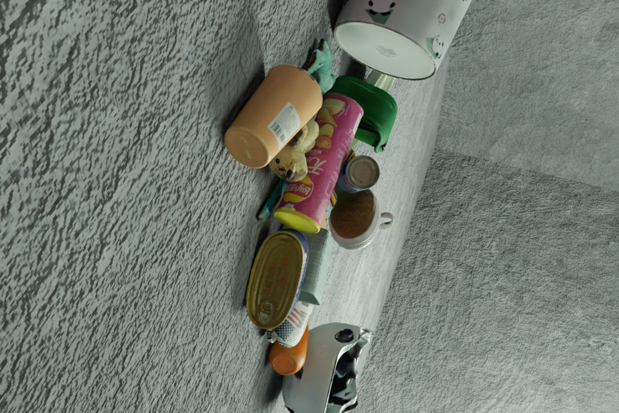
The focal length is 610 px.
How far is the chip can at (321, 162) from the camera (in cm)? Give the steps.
Edges: (350, 98), (293, 229)
Real size parallel to the image plane ≈ 21.7 cm
Size in pixels = √((350 - 293)² + (229 - 98)²) = 143 px
Distance = focal length · real size / size in pixels = 610 · 21.7 / 143 = 92.6 cm
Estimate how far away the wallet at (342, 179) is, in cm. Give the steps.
Edges: (353, 149), (332, 206)
Real size parallel to the image plane ≈ 12.8 cm
Size in pixels = √((353 - 332)² + (206 - 149)²) = 61 px
Distance = focal length · real size / size in pixels = 610 · 12.8 / 61 = 128.0 cm
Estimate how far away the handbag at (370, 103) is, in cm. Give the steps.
Edges: (327, 91), (391, 132)
Real size parallel to the image plane ≈ 13.0 cm
Size in pixels = √((391 - 327)² + (132 - 91)²) = 76 px
Distance = focal length · real size / size in pixels = 610 · 13.0 / 76 = 104.3 cm
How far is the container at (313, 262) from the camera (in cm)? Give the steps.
Edges: (320, 229), (317, 305)
Real size parallel to the image plane ≈ 12.5 cm
Size in pixels = √((320 - 317)² + (305 - 229)²) = 76 px
Distance = focal length · real size / size in pixels = 610 · 12.5 / 76 = 100.3 cm
